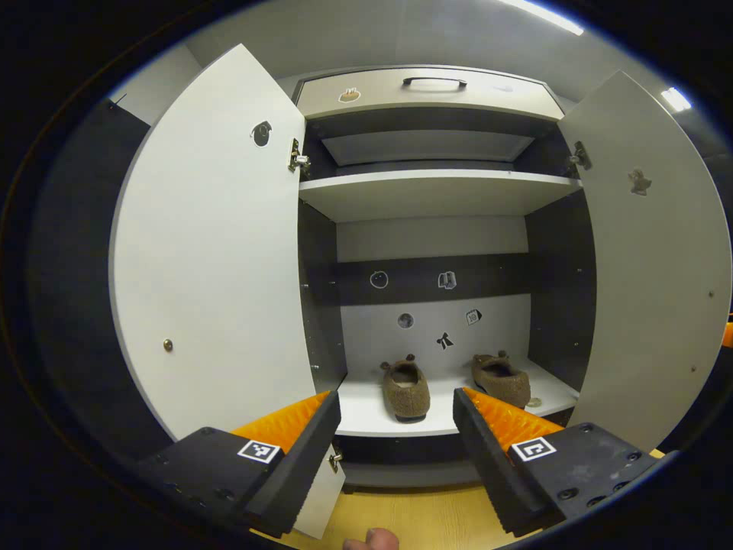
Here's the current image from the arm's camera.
Prompt: What is the distance between the camera and the spot at pixel [299, 137]?
a: 591 millimetres
b: 1051 millimetres
c: 332 millimetres
Response: c

Prompt: What is the distance between the camera and the spot at pixel [405, 323]?
a: 283 millimetres
b: 409 millimetres
c: 854 millimetres
d: 591 millimetres
Response: d

Prompt: What is the distance between the camera and the spot at pixel [549, 186]?
a: 617 millimetres
b: 320 millimetres
Response: b

Prompt: What is the distance between the camera and the spot at pixel [319, 225]?
a: 987 millimetres
b: 1939 millimetres
c: 256 millimetres
d: 502 millimetres
Response: d

Prompt: What is the distance between the camera and the spot at pixel [310, 190]?
a: 568 millimetres
b: 379 millimetres
Response: b

Prompt: What is the distance between the camera and the spot at pixel [585, 164]?
a: 117 millimetres
b: 250 millimetres
c: 171 millimetres
d: 80 millimetres
Response: b

Prompt: Q: distance between the spot at pixel [405, 323] and the spot at pixel [316, 195]?
a: 588 millimetres
b: 396 millimetres
Response: b

